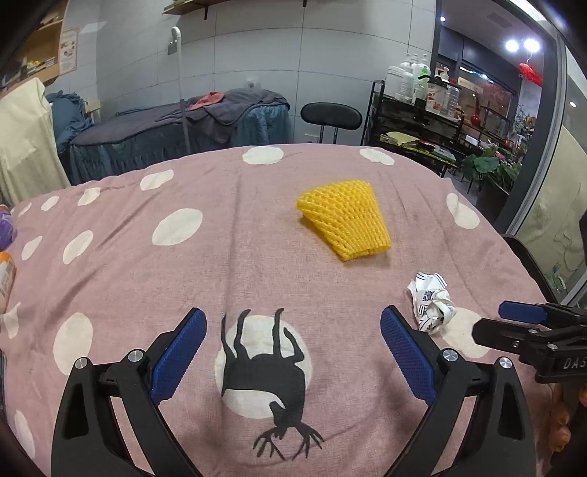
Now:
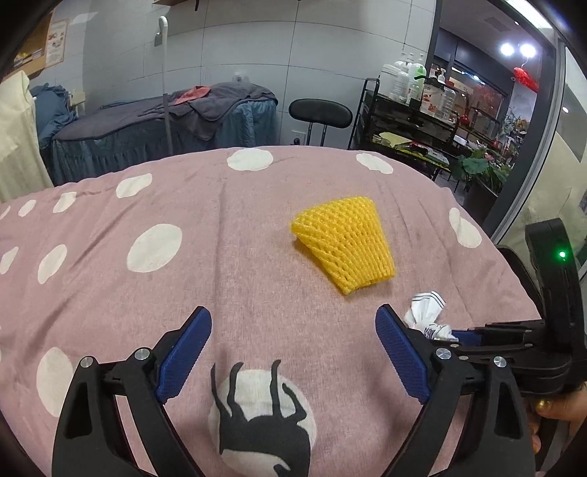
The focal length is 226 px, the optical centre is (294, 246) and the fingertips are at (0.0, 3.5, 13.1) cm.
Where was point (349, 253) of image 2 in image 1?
[347, 225]
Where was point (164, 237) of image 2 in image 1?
[186, 218]
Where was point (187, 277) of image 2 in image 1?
[206, 247]
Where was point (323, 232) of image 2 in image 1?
[323, 207]
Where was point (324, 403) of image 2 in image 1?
[321, 348]
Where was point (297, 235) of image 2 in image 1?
[302, 212]
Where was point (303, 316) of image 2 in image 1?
[305, 277]
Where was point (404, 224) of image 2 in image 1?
[402, 206]
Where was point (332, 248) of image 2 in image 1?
[332, 220]
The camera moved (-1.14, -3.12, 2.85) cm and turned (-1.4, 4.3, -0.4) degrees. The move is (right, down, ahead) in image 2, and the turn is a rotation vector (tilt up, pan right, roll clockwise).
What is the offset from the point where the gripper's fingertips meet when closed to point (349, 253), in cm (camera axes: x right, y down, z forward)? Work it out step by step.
Match in image 1: (347, 225)
Lens distortion: small
With the camera's turn undone = (347, 225) rotated by (1.4, -4.3, 0.4) degrees = (330, 220)
Shift in y = 220 - 253 = -33 px
Pixels from centre = 220 - 246 = -26 px
Depth = (focal length × move down - pixels from centre × move ahead) / shift = (226 × (-3.12) - (-26) × 2.85) / (-33) = (-705.12 - (-74.1)) / (-33) = -631.02 / (-33) = 19.1 cm
Right of the camera = (x - centre x) × depth / focal length = (349 - 294) × 19.1 / 226 = 4.6 cm
Down from the camera = (y - centre y) × depth / focal length = (253 - 246) × 19.1 / 226 = 0.6 cm
From the fingertips = (right, down, depth) - fingertips = (4.6, 0.6, 19.1) - (0.0, 3.5, 13.1) = (4.6, -2.9, 6.0) cm
Between the fingers? no
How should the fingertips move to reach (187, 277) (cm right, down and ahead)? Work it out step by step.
Match in image 1: (206, 247)
Lens distortion: too large to triangulate
Depth ≈ 17.7 cm
Right of the camera ≈ -9.1 cm
Down from the camera ≈ 2.6 cm
From the fingertips = (right, down, depth) - fingertips = (-9.1, 2.6, 17.7) - (0.0, 3.5, 13.1) = (-9.1, -0.9, 4.6) cm
Between the fingers? no
